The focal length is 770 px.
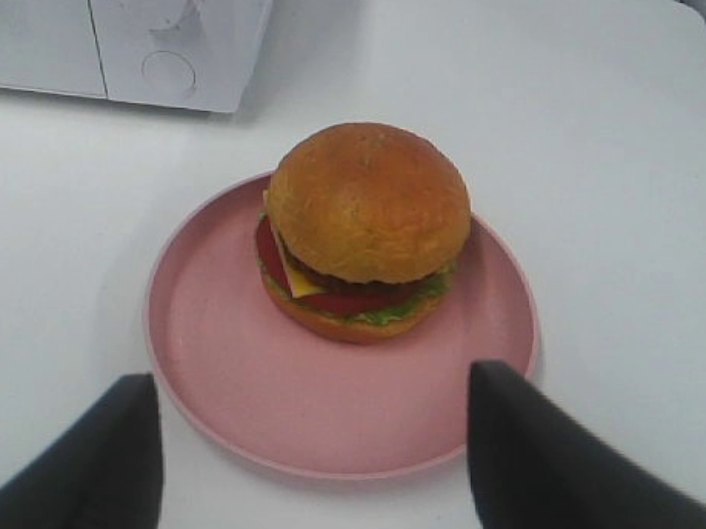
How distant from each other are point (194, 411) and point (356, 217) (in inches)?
4.96

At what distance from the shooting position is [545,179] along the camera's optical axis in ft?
1.757

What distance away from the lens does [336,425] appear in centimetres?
39.2

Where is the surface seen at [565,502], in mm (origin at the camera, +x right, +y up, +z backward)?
(22, -25, -84)

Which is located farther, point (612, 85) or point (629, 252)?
point (612, 85)

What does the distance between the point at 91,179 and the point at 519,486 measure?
45.0 cm

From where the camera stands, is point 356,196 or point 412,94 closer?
point 356,196

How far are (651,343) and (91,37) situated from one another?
389 millimetres

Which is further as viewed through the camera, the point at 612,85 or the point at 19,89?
the point at 612,85

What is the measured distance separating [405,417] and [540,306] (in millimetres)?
118

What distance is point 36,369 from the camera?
1.327 feet

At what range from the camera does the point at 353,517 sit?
37.0 cm

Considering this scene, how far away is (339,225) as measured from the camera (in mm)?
369

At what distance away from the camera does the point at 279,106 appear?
562 millimetres

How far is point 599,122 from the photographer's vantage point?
0.582m

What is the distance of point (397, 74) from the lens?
0.599 meters

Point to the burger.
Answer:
[366,208]

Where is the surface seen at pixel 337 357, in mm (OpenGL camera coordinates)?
(-8, -50, -418)

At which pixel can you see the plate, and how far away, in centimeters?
[276, 388], 40.3 centimeters
